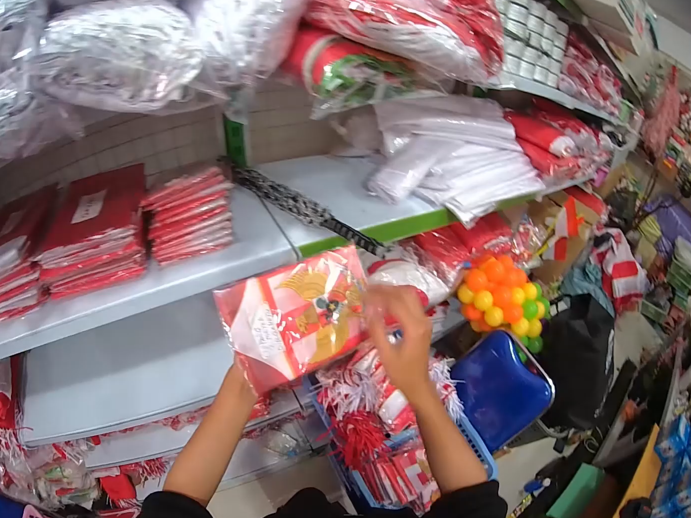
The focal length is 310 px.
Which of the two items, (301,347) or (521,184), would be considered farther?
(521,184)

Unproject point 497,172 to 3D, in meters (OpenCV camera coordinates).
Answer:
(0.409, -0.228, 0.732)

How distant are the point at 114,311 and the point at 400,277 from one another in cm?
66.1

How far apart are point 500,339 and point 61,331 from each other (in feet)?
3.630

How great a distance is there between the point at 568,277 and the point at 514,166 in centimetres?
171.1

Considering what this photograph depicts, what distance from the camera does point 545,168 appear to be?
0.820m

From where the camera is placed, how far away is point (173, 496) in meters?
0.263

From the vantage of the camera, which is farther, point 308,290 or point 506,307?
point 506,307

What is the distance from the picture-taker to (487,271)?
82.6 cm

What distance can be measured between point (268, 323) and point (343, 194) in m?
0.366

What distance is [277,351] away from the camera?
363 millimetres

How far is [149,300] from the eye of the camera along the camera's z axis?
0.407m

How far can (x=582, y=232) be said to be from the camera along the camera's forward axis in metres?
1.156

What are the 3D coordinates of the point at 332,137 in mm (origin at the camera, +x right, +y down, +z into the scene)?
(-31, -332, 799)

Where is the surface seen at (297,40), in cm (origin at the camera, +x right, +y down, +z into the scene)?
(-4.0, -20.8, 23.6)

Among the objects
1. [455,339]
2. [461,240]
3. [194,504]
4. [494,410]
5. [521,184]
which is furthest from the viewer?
[455,339]

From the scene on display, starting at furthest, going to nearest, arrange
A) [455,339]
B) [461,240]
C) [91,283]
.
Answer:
[455,339] > [461,240] > [91,283]

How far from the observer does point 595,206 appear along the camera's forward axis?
156.8 cm

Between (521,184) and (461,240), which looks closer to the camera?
(521,184)

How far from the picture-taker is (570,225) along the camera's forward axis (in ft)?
3.755

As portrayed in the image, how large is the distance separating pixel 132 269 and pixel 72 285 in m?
0.116

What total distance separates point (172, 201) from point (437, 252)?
2.458ft

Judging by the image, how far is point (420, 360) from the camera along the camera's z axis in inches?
12.82
